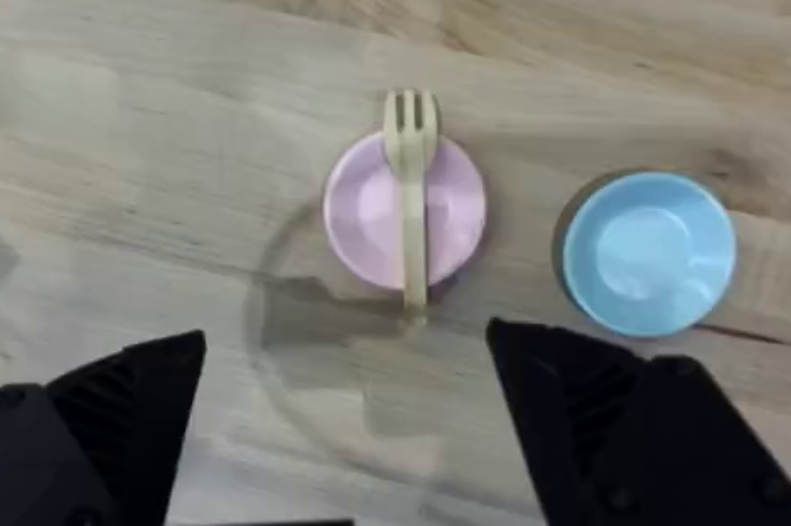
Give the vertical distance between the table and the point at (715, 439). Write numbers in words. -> twenty-three centimetres
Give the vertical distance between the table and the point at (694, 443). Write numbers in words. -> twenty-three centimetres
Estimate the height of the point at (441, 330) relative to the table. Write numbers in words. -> zero centimetres
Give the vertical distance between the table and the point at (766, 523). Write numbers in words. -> twenty-four centimetres
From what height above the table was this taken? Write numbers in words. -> thirty-two centimetres
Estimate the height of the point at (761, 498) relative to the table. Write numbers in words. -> twenty-four centimetres
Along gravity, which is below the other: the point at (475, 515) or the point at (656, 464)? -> the point at (475, 515)
